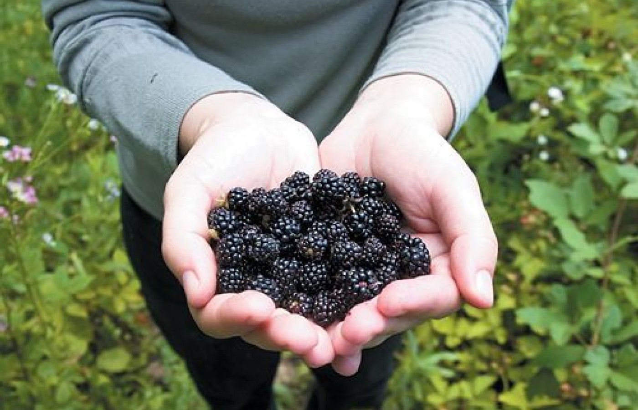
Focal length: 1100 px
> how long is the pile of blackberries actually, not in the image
Around 10.7cm long.
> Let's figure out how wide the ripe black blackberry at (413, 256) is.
Around 1.5cm across.
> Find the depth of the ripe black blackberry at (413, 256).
I'd estimate 51.8cm.
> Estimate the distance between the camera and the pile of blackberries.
It's 54.9cm away.
